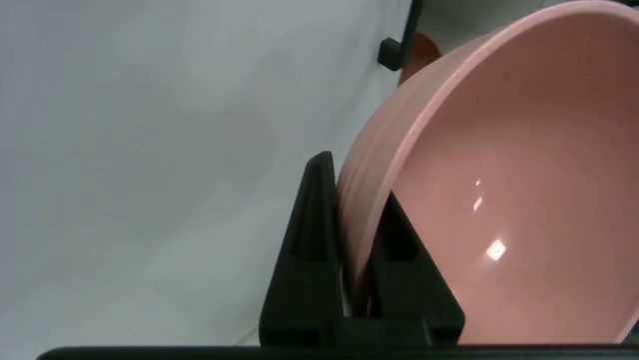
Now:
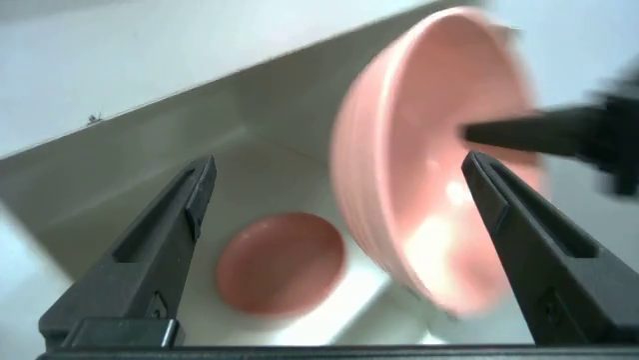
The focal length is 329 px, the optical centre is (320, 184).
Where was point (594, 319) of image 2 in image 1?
on the gripper
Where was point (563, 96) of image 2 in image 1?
out of view
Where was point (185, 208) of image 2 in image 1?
on the gripper
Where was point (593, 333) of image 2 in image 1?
on the gripper
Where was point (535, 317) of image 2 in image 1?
on the gripper
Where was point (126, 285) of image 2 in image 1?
on the gripper
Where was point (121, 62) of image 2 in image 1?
out of view
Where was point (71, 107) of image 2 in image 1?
out of view
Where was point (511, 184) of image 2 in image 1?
on the gripper
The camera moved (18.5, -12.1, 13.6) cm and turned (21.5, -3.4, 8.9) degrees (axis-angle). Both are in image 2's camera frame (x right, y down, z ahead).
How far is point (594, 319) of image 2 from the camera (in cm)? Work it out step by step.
In image 1: it moves with the camera, so can't triangulate
Estimated depth: about 6.8 cm
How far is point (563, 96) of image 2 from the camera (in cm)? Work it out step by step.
In image 1: out of view, so can't triangulate
Estimated depth: about 31.7 cm
